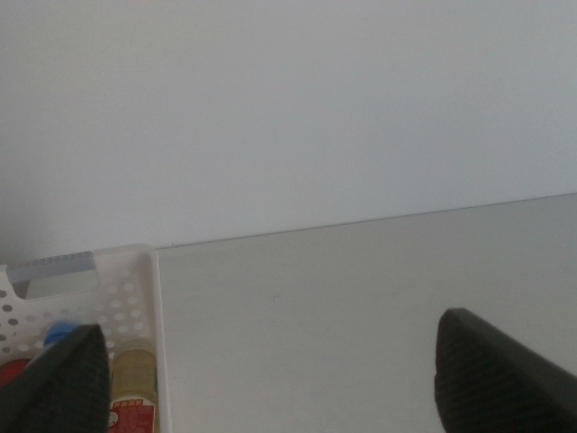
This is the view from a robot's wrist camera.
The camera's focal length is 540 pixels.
Query: How close are the fingertips to the dustbin at <135, 289>, distance-wise? Reply in plain English.
Result: Distance from the fingertips to the dustbin at <135, 289>: 39.1 cm.
Query: the depth at the yellow-juice bottle at <131, 384>? Reply in plain English.
Result: The yellow-juice bottle at <131, 384> is at a depth of 47.5 cm.
Query: Looking at the gripper, is the yellow-juice bottle at <131, 384> off to its left or its right? Reply in plain English.
Result: Compared with the jaws, the yellow-juice bottle at <131, 384> is off to the left.
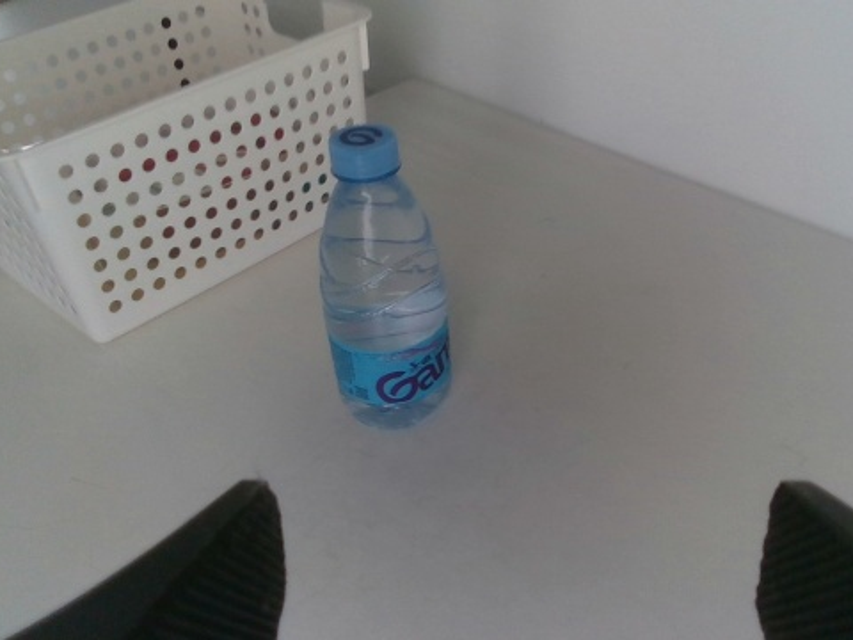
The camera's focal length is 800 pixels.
Query: How close are the fingertips to the dustbin at <148, 160>, distance-wise? Reply in plain English.
Result: Distance from the fingertips to the dustbin at <148, 160>: 42.7 cm.
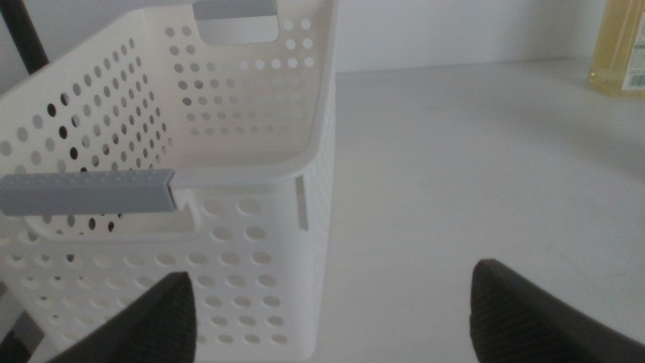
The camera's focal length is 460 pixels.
Query: How close are the fingertips to the dustbin at <202, 151>, distance-wise? Reply in plain English.
Result: Distance from the fingertips to the dustbin at <202, 151>: 36.3 cm.
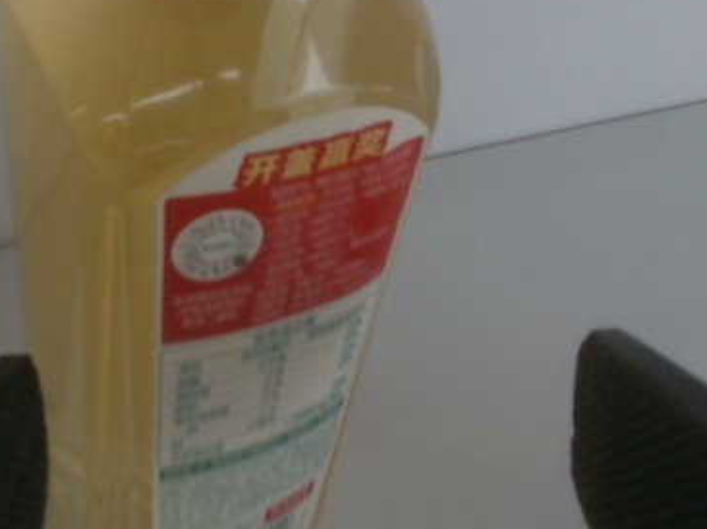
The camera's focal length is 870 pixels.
Query: How close are the fingertips to the bottle at <232, 163>, distance-wise? Reply in plain English.
Result: Distance from the fingertips to the bottle at <232, 163>: 3.4 cm.
